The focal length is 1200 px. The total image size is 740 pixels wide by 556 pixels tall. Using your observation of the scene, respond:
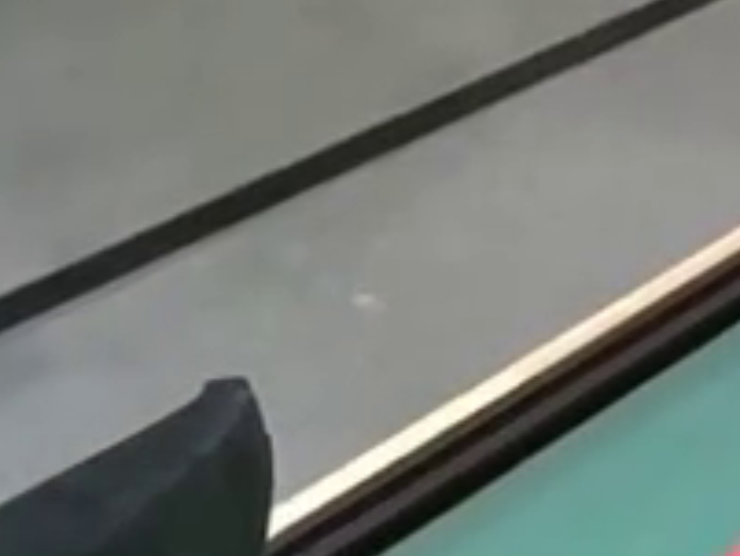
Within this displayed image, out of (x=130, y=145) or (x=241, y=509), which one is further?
(x=130, y=145)

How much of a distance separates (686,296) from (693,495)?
3.48 inches

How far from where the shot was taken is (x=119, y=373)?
1650mm

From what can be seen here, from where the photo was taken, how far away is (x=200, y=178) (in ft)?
6.210

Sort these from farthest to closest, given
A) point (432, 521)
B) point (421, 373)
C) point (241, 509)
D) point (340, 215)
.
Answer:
point (340, 215) → point (421, 373) → point (432, 521) → point (241, 509)

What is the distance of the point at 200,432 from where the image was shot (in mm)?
96

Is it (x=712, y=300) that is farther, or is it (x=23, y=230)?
(x=23, y=230)

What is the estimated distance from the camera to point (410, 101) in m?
1.965

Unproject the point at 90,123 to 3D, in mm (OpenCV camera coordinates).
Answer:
(-449, -255, 2018)

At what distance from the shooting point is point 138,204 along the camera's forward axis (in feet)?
6.127

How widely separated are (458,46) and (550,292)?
23.57 inches

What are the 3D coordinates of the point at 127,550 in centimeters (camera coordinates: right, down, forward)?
(-1.5, 1.7, 7.9)

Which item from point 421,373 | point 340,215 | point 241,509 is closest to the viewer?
point 241,509

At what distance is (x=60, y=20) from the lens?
2.232 meters

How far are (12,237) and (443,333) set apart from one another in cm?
68.1

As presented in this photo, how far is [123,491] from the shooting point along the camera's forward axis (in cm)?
8.5

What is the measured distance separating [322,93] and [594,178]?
0.499 meters

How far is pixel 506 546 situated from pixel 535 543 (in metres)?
0.011

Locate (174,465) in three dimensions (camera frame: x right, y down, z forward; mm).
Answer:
(-14, 13, 89)

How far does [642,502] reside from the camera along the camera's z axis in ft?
1.454

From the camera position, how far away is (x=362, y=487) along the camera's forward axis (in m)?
0.445

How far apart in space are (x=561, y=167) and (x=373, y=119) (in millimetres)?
327

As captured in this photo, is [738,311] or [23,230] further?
[23,230]
